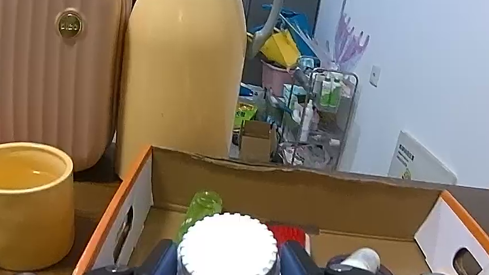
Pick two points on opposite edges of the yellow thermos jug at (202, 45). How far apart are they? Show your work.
Physical size ≈ 13.7 cm
Opposite edges: (127, 29), (247, 56)
Size in the image = √((247 − 127)² + (56 − 29)²) = 123 px
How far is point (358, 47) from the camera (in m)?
2.07
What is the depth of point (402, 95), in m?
1.58
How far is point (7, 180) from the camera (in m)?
0.35
